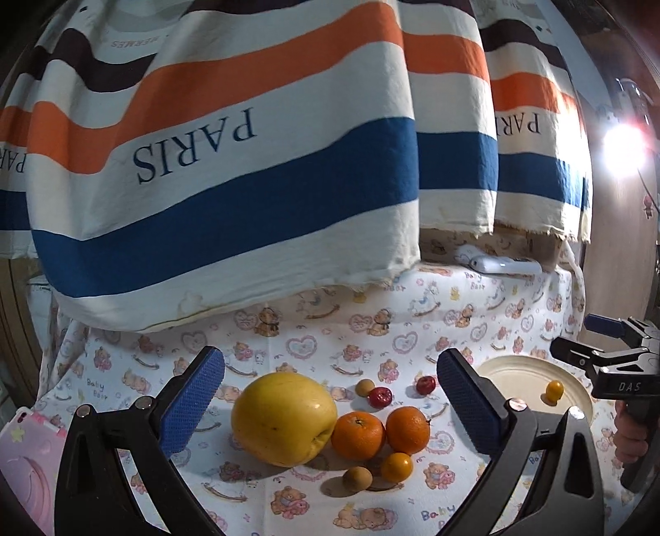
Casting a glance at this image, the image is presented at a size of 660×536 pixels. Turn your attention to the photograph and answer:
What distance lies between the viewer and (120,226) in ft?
0.579

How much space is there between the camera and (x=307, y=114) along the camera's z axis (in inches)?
7.09

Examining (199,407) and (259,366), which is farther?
(259,366)

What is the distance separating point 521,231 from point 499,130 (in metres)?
0.231

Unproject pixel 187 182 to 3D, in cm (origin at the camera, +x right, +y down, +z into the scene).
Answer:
(-12.6, -8.2, 19.0)

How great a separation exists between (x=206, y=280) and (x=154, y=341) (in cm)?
14.6

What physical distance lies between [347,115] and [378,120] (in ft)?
0.085

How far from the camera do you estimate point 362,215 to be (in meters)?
0.169

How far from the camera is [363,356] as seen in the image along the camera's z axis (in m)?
0.303

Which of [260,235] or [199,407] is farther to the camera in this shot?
[260,235]

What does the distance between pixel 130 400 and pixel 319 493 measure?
0.261 m

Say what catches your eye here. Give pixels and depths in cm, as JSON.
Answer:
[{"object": "cream plate", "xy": [520, 373], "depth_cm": 27.8}, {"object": "small orange fruit", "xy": [396, 467], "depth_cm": 15.8}, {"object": "big yellow apple", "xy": [284, 419], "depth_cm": 15.7}, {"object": "white remote", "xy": [505, 265], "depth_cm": 30.7}, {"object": "bear-print cloth", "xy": [330, 338], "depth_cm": 29.1}]

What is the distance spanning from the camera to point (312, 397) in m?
0.176

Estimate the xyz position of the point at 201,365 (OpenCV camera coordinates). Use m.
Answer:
(-0.052, 0.037, 0.091)

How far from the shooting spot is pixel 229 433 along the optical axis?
0.686 ft

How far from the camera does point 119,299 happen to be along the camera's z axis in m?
0.175

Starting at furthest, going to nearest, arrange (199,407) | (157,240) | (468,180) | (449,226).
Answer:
(449,226) > (468,180) > (157,240) > (199,407)

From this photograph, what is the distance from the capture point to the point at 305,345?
289 mm
